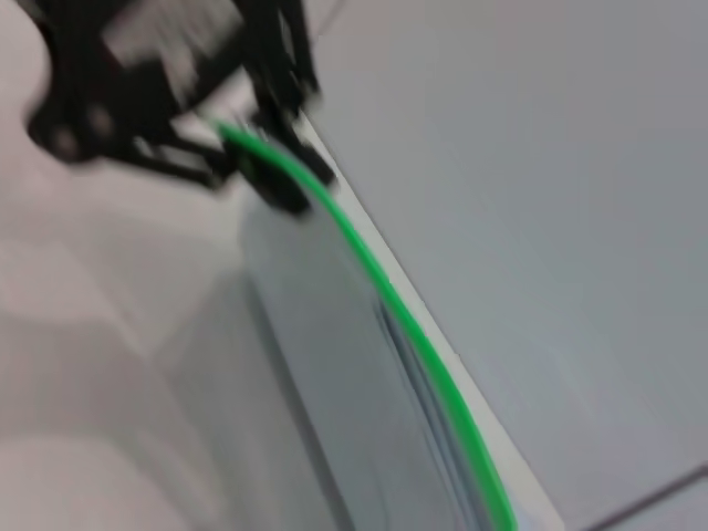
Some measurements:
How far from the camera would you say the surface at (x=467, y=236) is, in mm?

~413 millimetres

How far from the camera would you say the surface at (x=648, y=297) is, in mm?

~336 millimetres

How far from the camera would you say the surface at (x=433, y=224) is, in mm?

~431 millimetres

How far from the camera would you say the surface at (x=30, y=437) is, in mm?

~218 millimetres

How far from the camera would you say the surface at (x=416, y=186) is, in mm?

~440 millimetres

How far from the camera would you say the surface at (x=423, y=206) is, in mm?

~437 millimetres

